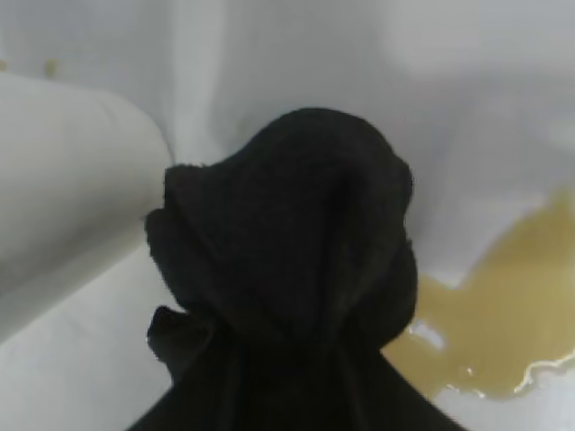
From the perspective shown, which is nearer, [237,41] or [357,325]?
[357,325]

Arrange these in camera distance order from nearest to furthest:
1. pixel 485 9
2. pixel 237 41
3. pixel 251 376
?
1. pixel 251 376
2. pixel 485 9
3. pixel 237 41

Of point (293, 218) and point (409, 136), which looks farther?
point (409, 136)

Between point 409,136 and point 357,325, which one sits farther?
point 409,136

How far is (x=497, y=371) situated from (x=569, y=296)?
2.6 centimetres

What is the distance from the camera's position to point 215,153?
0.529 feet

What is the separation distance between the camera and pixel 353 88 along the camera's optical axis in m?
0.146

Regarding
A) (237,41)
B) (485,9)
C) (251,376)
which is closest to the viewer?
(251,376)

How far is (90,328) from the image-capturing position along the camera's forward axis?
0.185 meters

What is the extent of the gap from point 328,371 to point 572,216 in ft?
0.247

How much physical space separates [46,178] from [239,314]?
1.74 inches

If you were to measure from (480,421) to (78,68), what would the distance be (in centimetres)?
15.4

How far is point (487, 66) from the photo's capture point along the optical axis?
0.444ft

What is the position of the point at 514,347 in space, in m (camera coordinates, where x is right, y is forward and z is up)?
(0.057, 0.143, -0.033)

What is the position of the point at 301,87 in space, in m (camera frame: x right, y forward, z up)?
(0.004, 0.150, 0.035)

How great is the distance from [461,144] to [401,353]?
5.8cm

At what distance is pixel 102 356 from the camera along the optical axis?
0.607 ft

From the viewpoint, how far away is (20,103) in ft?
0.374

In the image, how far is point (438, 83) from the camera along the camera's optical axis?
139 millimetres

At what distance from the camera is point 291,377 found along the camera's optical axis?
9.6 centimetres

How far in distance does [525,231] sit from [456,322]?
0.096 feet

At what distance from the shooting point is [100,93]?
0.526 ft

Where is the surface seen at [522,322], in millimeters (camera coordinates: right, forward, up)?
(58, 141, -27)
